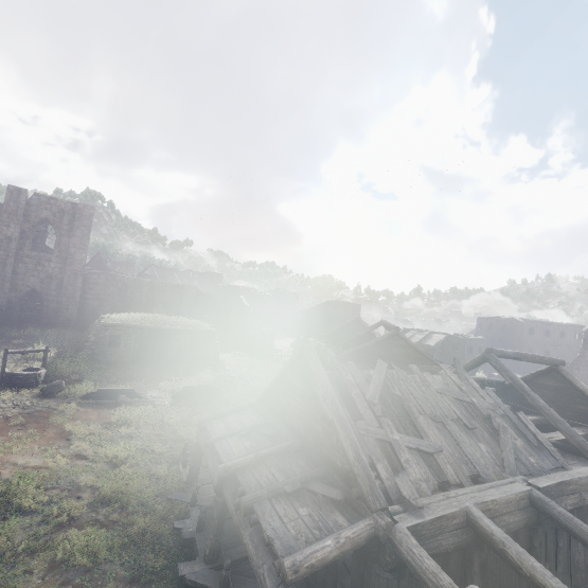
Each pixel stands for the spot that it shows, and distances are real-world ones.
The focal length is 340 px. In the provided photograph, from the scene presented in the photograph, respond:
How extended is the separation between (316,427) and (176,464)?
8.89m

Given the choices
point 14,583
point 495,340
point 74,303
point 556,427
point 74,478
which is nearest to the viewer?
point 14,583

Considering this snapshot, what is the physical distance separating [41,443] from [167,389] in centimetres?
766

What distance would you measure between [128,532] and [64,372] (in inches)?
549

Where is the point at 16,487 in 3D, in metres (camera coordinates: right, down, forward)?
(-8.93, 6.28, 11.48)

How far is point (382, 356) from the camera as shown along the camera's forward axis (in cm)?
2558

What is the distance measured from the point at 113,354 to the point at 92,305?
896 cm

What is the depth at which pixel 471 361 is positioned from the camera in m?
15.7

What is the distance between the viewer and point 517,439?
1087 centimetres

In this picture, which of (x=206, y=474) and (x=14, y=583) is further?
(x=206, y=474)

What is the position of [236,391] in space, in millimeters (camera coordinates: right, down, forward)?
(-3996, 6939, 24297)

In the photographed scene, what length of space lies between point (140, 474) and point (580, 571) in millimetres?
15402

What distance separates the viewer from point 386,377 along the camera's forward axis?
11685 millimetres

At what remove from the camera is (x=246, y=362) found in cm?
3397

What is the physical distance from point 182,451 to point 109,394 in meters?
6.72

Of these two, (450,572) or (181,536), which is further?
(181,536)

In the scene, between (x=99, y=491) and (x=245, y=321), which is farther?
(x=245, y=321)

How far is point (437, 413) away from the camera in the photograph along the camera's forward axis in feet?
35.3

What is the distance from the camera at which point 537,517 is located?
28.0ft

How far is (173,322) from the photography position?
91.8 ft

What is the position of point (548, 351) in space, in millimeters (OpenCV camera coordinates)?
(34314, 7794, 44090)

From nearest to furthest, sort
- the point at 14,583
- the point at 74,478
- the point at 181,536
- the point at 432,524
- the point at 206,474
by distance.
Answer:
the point at 432,524 → the point at 14,583 → the point at 181,536 → the point at 74,478 → the point at 206,474

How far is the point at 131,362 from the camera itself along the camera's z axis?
25294 millimetres
